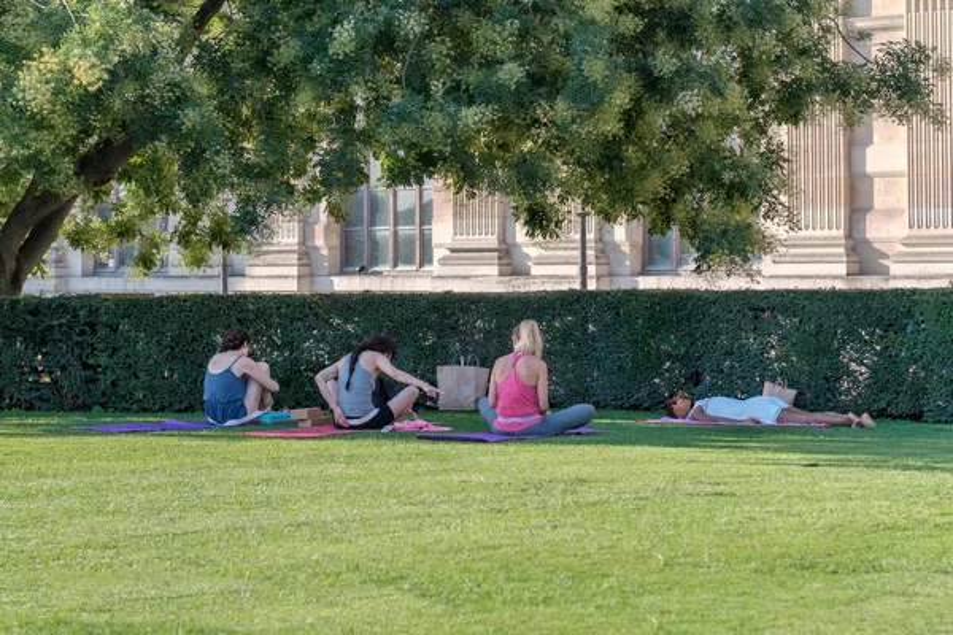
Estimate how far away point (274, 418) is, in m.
19.641
